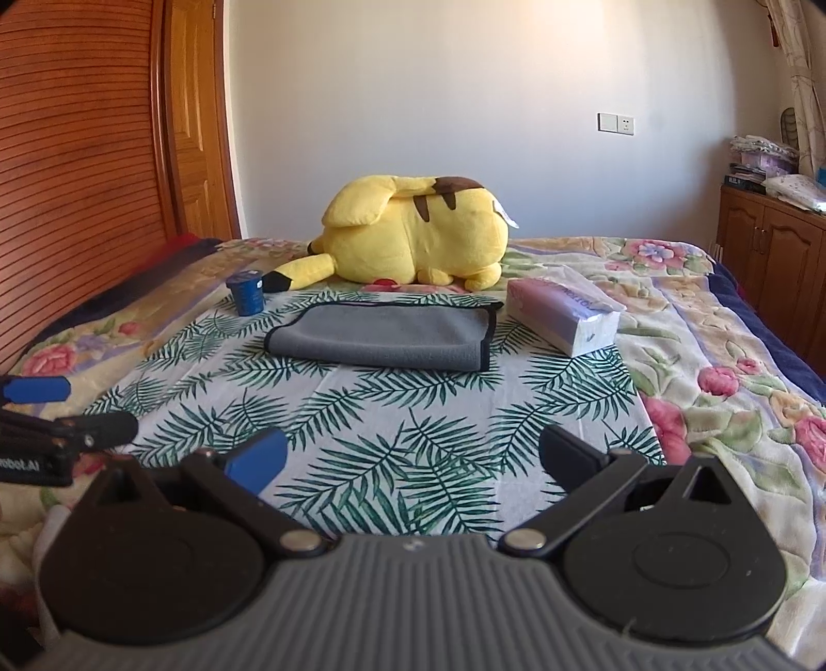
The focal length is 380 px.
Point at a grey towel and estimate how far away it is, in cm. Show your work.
Position in the image: (360, 334)
Opposite edges: (266, 336), (492, 337)
Size in the image = √((492 − 266)² + (337 − 336)²) = 226 px
Real size ≈ 29.2 cm
Depth = focal length × real size ÷ size in the image = 380 × 29.2 ÷ 226 = 49.1 cm
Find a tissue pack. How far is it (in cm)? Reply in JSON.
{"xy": [560, 306], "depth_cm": 45.8}
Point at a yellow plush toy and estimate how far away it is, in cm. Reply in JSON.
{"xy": [400, 229], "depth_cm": 72.4}
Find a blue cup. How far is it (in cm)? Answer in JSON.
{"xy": [245, 285], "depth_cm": 58.5}
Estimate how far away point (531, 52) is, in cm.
125.2
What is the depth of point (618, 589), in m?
0.041
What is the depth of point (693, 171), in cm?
127.9
